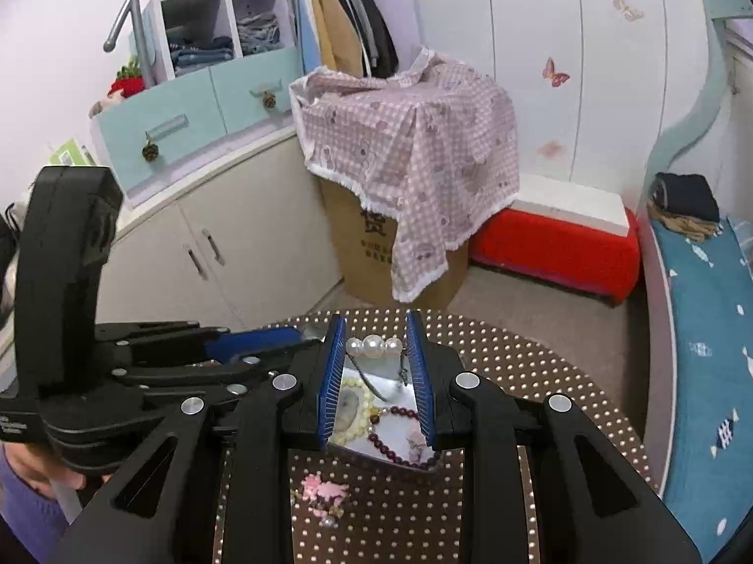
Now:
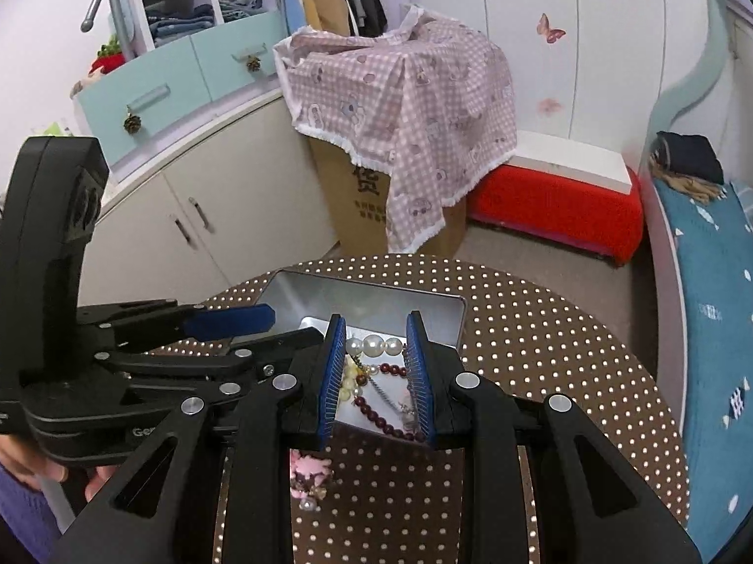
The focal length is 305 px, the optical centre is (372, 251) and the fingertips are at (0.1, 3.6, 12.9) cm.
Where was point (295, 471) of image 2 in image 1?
[316, 494]
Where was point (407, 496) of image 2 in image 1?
[412, 515]
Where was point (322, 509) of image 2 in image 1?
[340, 526]
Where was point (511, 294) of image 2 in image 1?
[505, 348]
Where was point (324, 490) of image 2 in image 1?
[342, 510]
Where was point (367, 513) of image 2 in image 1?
[378, 528]
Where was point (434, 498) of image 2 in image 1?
[435, 516]
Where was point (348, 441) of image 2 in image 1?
[363, 469]
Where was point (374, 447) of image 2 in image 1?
[385, 475]
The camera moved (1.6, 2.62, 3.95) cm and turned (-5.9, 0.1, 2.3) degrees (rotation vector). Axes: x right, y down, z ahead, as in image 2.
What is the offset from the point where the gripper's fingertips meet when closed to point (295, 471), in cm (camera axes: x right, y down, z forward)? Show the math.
Match in image 1: (316, 494)
Lens distortion: too large to triangulate
Depth ≈ 16.7 cm
Right of the camera ≈ -5.4 cm
Down from the camera ≈ 15.4 cm
From the fingertips = (right, down, depth) − fingertips = (-5.4, 15.4, 16.7) − (0.1, 3.6, 12.9) = (-5.5, 11.8, 3.8) cm
Would the fingertips close on that exact spot? no
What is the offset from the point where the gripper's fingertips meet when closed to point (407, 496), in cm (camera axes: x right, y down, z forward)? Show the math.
Match in image 1: (412, 515)
Lens distortion: too large to triangulate
Depth ≈ 14.8 cm
Right of the camera ≈ 2.2 cm
Down from the camera ≈ 15.8 cm
From the fingertips = (right, down, depth) − fingertips = (2.2, 15.8, 14.8) − (0.1, 3.6, 12.9) = (2.1, 12.2, 1.9) cm
Would the fingertips close on that exact spot? no
